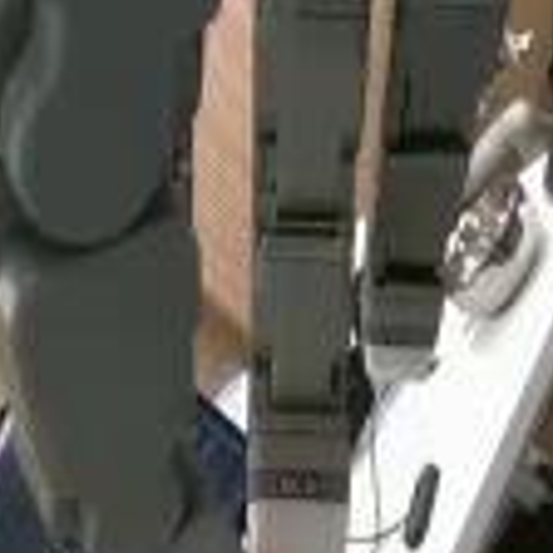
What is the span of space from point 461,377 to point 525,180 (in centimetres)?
23.4

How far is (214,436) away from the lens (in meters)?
0.848

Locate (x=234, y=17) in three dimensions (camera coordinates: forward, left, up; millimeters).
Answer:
(2654, 158, 730)

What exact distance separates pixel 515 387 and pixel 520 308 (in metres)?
0.088

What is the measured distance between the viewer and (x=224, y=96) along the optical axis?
257.8 centimetres

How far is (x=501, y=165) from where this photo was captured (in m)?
2.645

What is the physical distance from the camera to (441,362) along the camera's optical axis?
2.480 feet

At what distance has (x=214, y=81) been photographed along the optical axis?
8.478 feet

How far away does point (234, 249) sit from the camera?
97.44 inches

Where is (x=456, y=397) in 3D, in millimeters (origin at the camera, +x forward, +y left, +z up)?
(664, -179, -91)

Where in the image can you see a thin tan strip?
(382, 56)

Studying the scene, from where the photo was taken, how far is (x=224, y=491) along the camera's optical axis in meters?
0.835

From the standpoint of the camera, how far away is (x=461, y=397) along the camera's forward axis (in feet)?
2.150
